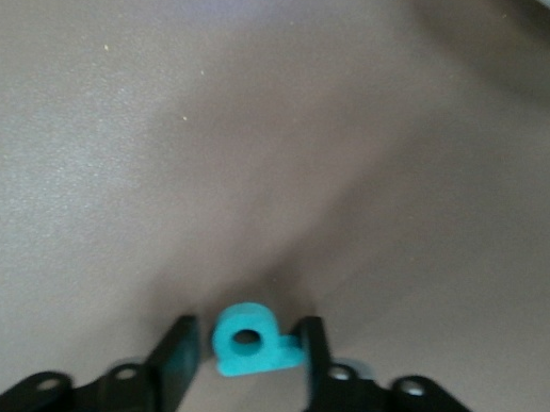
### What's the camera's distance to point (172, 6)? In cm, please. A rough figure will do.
Around 13 cm.

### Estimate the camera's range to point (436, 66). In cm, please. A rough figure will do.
The camera is 14 cm from point (436, 66).

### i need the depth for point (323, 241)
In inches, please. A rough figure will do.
About 6 in.

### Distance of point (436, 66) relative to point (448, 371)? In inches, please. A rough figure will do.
Estimated: 5 in.

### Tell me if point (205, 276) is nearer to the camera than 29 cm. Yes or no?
Yes.

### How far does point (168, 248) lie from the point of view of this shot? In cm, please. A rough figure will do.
15 cm.

